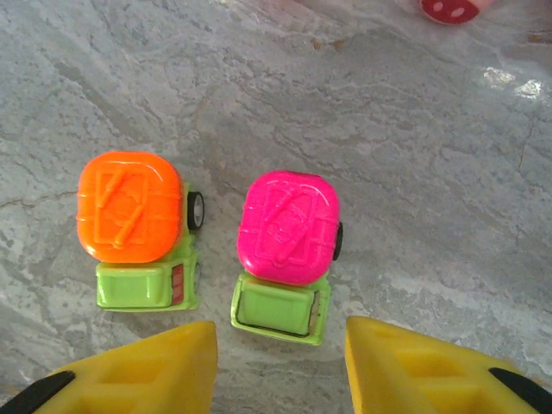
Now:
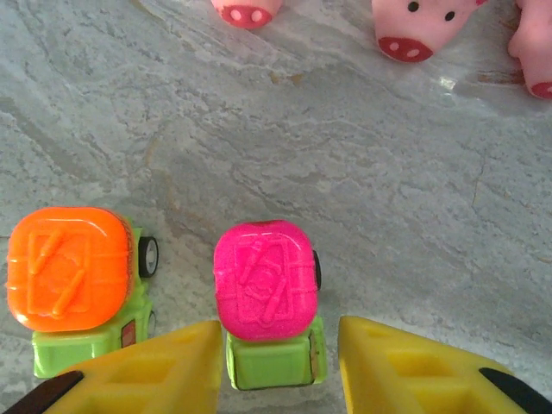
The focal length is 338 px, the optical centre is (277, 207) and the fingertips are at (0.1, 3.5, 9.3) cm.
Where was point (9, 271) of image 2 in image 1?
[79, 204]
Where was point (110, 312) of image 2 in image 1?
[164, 248]
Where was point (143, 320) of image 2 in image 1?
[190, 267]
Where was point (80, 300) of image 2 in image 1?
[139, 233]
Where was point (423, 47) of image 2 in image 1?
[468, 4]
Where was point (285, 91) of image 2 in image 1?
[326, 57]
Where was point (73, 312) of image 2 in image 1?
[133, 243]
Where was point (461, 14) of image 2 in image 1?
out of view
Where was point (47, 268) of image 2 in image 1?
[111, 203]
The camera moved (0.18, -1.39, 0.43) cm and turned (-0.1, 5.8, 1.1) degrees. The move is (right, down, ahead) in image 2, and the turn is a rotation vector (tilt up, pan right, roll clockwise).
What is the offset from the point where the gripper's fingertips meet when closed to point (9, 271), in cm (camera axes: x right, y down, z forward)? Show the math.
Same point in image 1: (79, 204)
Lens distortion: small
Corrected for the turn = (79, 204) rotated by (0.1, -5.8, -1.1) degrees = (30, 208)
Shift in y = 208 − 271 = -63 px
Pixels from centre = 208 − 207 = 1 px
Depth = (focal length × move down − pixels from centre × move ahead) / shift = (338 × (-1.39) − 1 × 0.43) / (-63) = (-469.82 − 0.43) / (-63) = -470.25 / (-63) = 7.5 cm
Right of the camera = (x − centre x) × depth / focal length = (9 − 277) × 7.5 / 338 = -5.9 cm
Down from the camera = (y − centre y) × depth / focal length = (271 − 207) × 7.5 / 338 = 1.4 cm
From the fingertips = (right, down, depth) − fingertips = (-5.9, 1.4, 7.5) − (0.1, 3.5, 9.3) = (-6.0, -2.1, -1.8) cm
Would closing now pinch that exact spot? no
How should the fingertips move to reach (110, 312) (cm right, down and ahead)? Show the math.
Same point in image 1: (164, 248)
Lens distortion: small
Corrected for the turn = (164, 248) rotated by (0.1, -5.8, -1.1) degrees = (125, 252)
Shift in y = 252 − 312 = -60 px
Pixels from centre = 252 − 207 = 45 px
Depth = (focal length × move down − pixels from centre × move ahead) / shift = (338 × (-1.39) − 45 × 0.43) / (-60) = (-469.82 − 19.35) / (-60) = -489.17 / (-60) = 8.2 cm
Right of the camera = (x − centre x) × depth / focal length = (110 − 277) × 8.2 / 338 = -4.1 cm
Down from the camera = (y − centre y) × depth / focal length = (312 − 207) × 8.2 / 338 = 2.5 cm
From the fingertips = (right, down, depth) − fingertips = (-4.1, 2.5, 8.2) − (0.1, 3.5, 9.3) = (-4.2, -1.0, -1.1) cm
Would closing now pinch that exact spot? maybe
